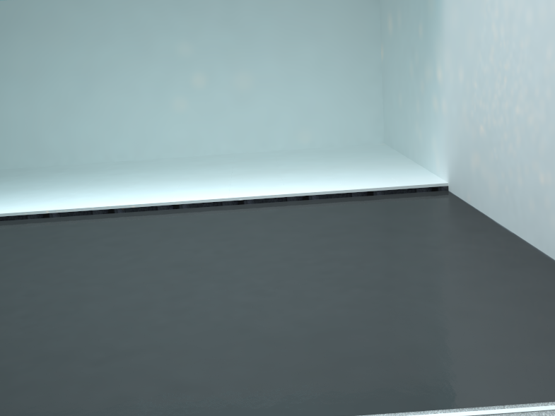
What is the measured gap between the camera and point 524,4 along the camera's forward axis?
3.26 m

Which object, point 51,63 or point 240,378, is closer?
point 240,378

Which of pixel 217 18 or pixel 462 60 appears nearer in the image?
pixel 462 60

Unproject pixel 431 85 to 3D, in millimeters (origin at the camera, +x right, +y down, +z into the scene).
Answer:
(1250, -998, 5062)

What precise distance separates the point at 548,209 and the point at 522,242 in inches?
13.2

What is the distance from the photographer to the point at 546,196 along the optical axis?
10.6 ft

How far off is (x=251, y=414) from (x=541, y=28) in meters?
2.35

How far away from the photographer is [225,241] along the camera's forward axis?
153 inches

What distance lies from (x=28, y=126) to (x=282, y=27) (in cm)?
302

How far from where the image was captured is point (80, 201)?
4.99 metres

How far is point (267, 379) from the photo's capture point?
7.25 ft

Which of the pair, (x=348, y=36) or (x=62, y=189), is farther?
(x=348, y=36)

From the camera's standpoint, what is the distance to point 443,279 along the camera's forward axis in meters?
3.04

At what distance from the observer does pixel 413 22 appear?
17.9 feet

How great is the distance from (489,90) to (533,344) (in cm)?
197

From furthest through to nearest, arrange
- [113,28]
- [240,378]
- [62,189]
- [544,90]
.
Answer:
[113,28], [62,189], [544,90], [240,378]

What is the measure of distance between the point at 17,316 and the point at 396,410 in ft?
5.92

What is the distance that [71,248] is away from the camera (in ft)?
12.8

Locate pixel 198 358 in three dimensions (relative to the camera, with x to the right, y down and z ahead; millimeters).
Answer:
(-299, 564, 2393)

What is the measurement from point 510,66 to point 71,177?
4.28 metres

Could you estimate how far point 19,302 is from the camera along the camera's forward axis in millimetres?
3059

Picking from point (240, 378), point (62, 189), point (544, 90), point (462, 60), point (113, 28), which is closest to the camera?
point (240, 378)

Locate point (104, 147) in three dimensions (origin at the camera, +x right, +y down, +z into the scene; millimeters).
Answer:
(-1944, -673, 6948)
